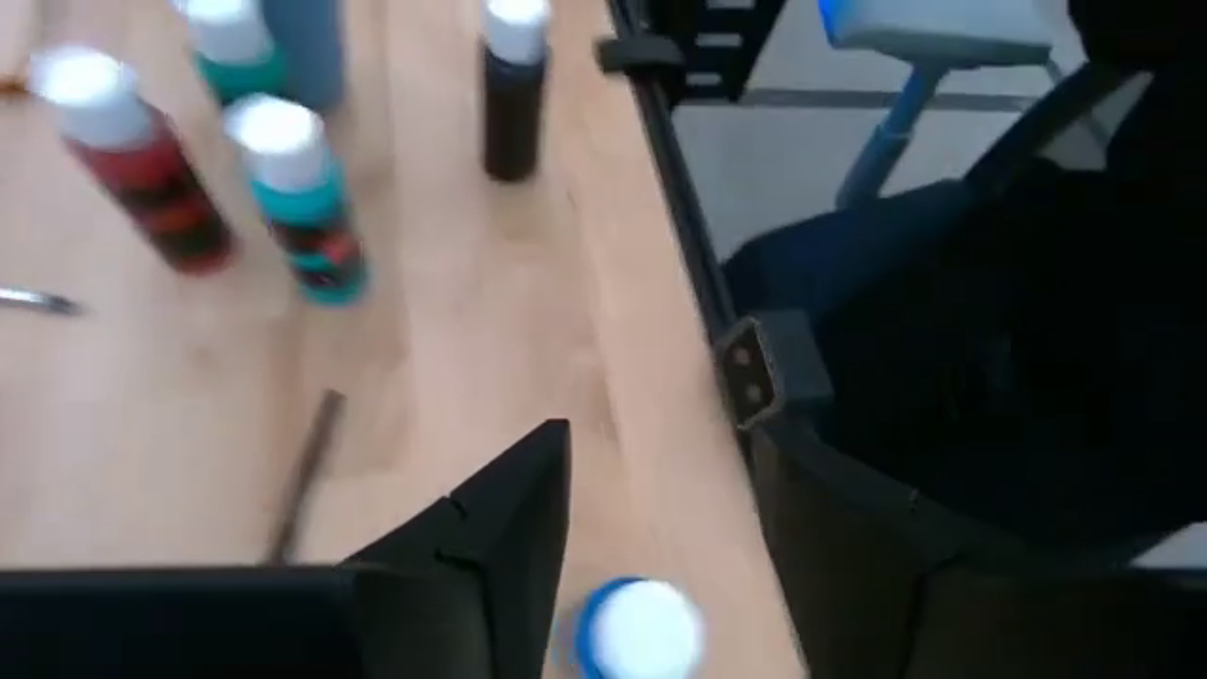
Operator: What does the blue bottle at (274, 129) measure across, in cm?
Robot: About 3.1 centimetres
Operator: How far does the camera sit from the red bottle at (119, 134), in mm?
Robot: About 218 millimetres
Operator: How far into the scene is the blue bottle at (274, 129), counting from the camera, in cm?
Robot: About 21.1 centimetres
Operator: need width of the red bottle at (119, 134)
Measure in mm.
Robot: About 33 millimetres
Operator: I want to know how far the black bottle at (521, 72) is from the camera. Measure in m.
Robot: About 0.280 metres
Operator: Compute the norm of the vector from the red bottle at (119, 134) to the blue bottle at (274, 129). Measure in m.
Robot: About 0.060 metres
